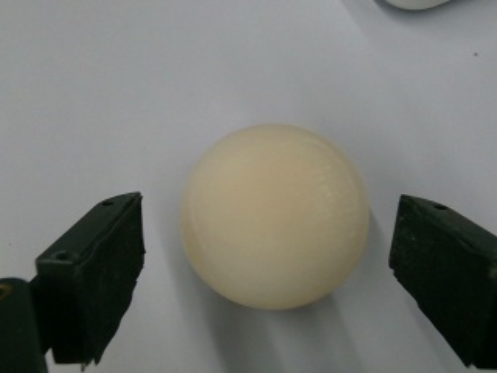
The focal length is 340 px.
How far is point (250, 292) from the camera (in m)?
0.108
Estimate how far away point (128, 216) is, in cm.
7.1
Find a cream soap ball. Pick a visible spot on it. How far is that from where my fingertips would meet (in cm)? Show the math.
Where the fingertips would meet: at (260, 212), depth ≈ 11.2 cm
Cream soap ball: at (274, 219), depth ≈ 10.8 cm
Forward = object depth - fingertip depth = 10.8 - 11.2 = -0.4 cm
Right of the fingertips ≈ 0.4 cm
Down from the fingertips ≈ 0.2 cm
Straight-line distance = √(forward² + right² + down²) = √((-0.4)² + 0.4² + 0.2²) = 0.6 cm
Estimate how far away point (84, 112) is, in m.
0.169
